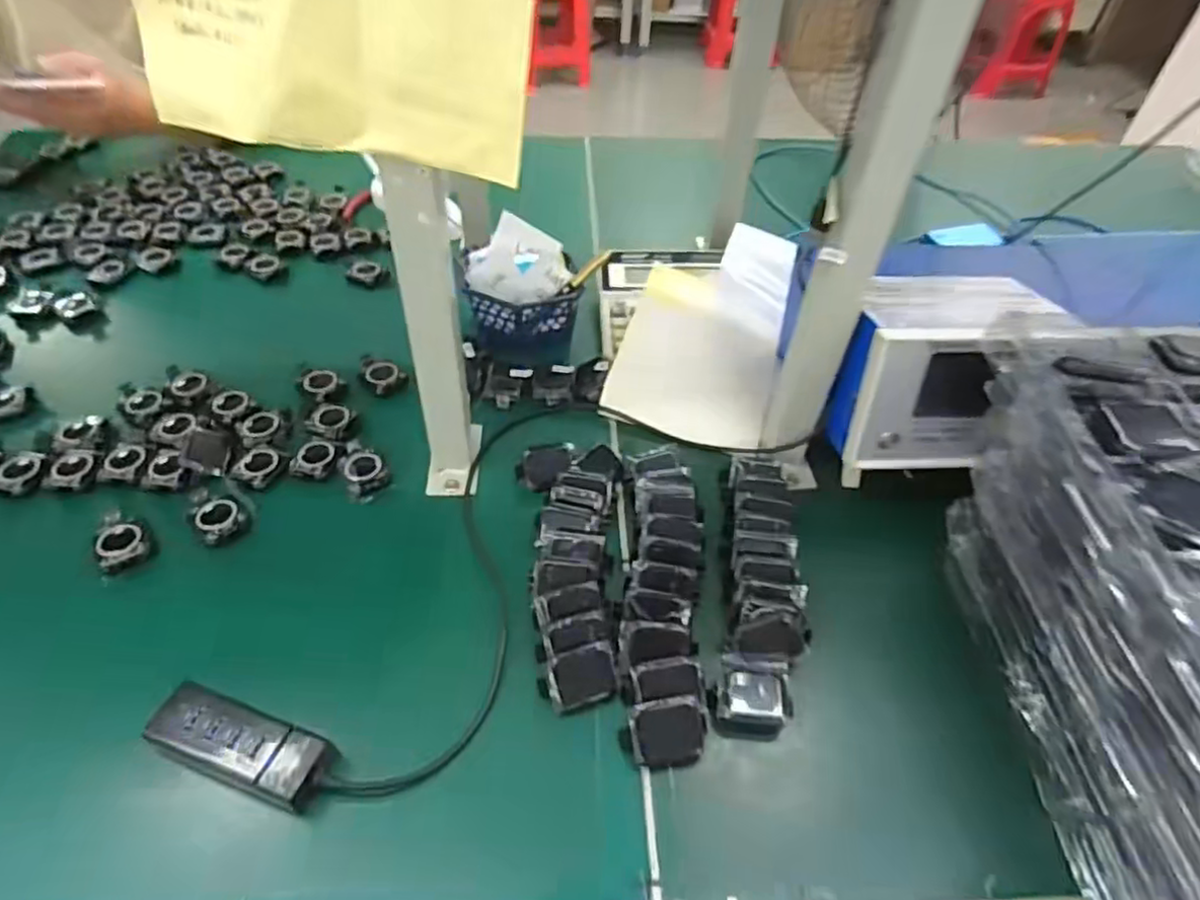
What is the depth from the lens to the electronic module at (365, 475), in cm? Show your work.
Opposite edges: (349, 453), (372, 498)
Real span across the line of sight: about 4.2 cm
Apparent span = sqrt((372 - 349)^2 + (498 - 453)^2) = 51 px
Focal length: about 680 px
Depth = focal length * real span / apparent span = 680 * 4.2 / 51 = 56.0 cm
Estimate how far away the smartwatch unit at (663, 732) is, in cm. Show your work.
Opposite edges: (628, 731), (707, 731)
Real span across the line of sight: about 4.8 cm
Apparent span = 707 - 628 = 79 px
Depth = focal length * real span / apparent span = 680 * 4.8 / 79 = 41.3 cm
